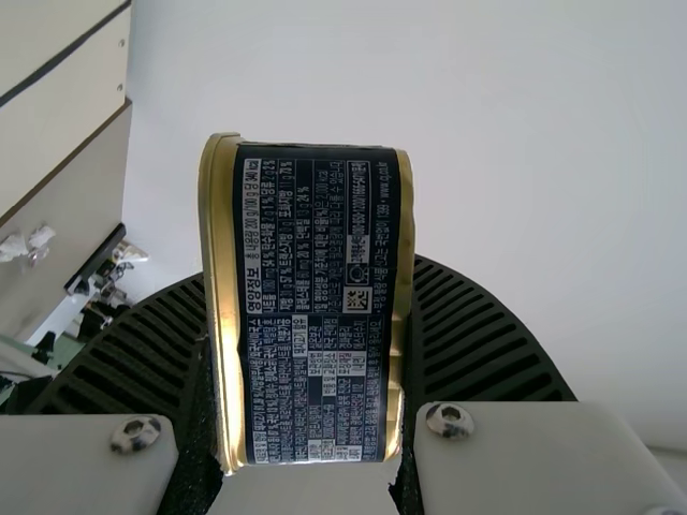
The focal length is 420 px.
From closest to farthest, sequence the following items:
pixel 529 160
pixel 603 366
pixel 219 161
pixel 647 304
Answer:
pixel 219 161, pixel 529 160, pixel 647 304, pixel 603 366

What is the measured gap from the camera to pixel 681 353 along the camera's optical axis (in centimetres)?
78.5

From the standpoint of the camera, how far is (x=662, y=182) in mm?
547

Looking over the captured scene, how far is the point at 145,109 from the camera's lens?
31.98 inches

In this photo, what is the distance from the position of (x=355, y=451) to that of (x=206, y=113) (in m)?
0.768

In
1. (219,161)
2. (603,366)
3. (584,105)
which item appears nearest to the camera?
(219,161)

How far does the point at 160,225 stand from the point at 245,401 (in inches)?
44.51

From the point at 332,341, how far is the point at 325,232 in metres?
0.027

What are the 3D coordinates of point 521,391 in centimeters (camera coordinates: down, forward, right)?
(2.7, 8.0, 3.4)

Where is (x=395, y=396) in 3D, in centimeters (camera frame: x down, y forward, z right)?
(3.7, 10.7, 1.3)

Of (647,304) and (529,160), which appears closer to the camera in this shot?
(529,160)

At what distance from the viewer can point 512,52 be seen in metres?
0.499

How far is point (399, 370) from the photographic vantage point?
0.105m

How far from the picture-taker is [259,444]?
0.351ft

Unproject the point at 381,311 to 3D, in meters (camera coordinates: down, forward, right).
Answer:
(0.015, 0.101, 0.009)

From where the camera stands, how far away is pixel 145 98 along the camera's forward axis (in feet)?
2.589

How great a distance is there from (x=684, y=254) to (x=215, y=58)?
2.587 feet

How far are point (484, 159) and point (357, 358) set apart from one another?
1.913ft

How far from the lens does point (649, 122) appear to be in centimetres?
49.6

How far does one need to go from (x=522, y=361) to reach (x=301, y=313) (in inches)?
1.94

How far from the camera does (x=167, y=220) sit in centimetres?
109.3

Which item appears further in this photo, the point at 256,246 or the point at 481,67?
the point at 481,67

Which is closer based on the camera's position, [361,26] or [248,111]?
[361,26]
